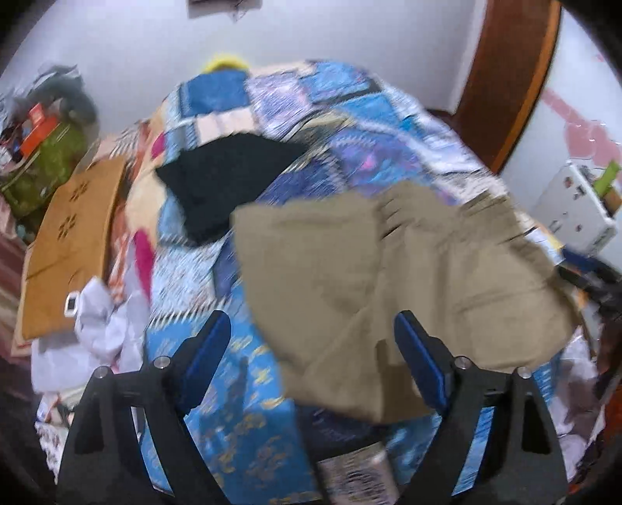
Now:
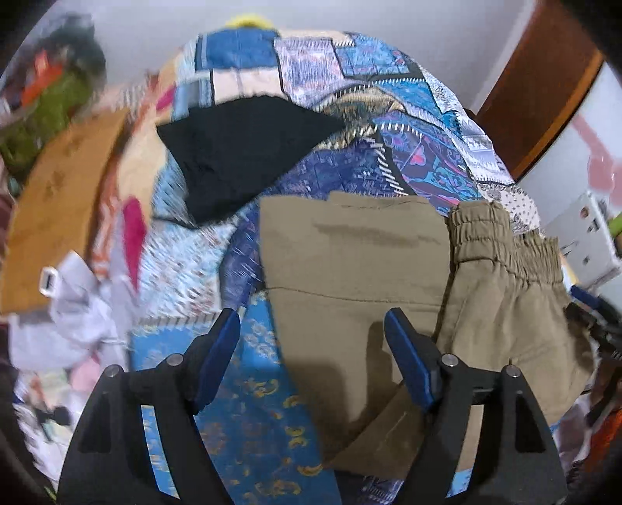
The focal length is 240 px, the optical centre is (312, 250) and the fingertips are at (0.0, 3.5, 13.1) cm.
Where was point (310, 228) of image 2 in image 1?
[270, 230]
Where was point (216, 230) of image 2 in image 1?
[211, 246]
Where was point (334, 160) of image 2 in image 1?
[296, 179]
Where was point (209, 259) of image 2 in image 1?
[206, 266]
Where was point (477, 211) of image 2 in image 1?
[396, 191]
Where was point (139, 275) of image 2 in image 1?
[151, 289]
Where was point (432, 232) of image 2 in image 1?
[363, 218]
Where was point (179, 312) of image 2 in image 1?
[183, 308]
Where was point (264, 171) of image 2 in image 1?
[243, 196]
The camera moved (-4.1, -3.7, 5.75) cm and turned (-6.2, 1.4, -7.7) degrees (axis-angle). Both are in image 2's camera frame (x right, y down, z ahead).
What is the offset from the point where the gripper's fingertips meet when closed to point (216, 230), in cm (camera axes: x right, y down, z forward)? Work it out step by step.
Match in image 1: (211, 246)
Lens distortion: small
With the camera's turn undone = (211, 246) rotated by (6.2, -1.4, 7.7) degrees = (206, 206)
Parallax in y = 206 − 230 = -24 px
Pixels from centre = 206 − 250 = -44 px
Depth = (focal length × move down − pixels from centre × move ahead) ÷ parallax = (240 × (-3.7) − (-44) × 5.75) ÷ (-24) = (-888 − (-253)) ÷ (-24) = -635 ÷ (-24) = 26.5 cm
Right of the camera ≈ -11.3 cm
Down from the camera ≈ -2.4 cm
Offset = (right, down, depth) − fingertips = (-11.3, -2.4, 26.5) − (0.0, 3.5, 13.1) = (-11.3, -5.9, 13.4) cm
If I closed now, would that point be between the fingertips? no
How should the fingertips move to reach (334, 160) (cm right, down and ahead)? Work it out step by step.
Match in image 1: (296, 179)
Lens distortion: small
With the camera's turn undone = (296, 179) rotated by (6.2, -1.4, 7.7) degrees = (301, 148)
Parallax in x = 301 − 334 = -33 px
Pixels from centre = 301 − 312 = -11 px
Depth = (focal length × move right − pixels from centre × move ahead) ÷ parallax = (240 × (-4.1) − (-11) × 5.75) ÷ (-33) = (-984 − (-63.25)) ÷ (-33) = -920.75 ÷ (-33) = 27.9 cm
Right of the camera ≈ 2.8 cm
Down from the camera ≈ -11.1 cm
Offset = (right, down, depth) − fingertips = (2.8, -11.1, 27.9) − (0.0, 3.5, 13.1) = (2.8, -14.6, 14.8) cm
If I closed now, would that point be between the fingertips? no
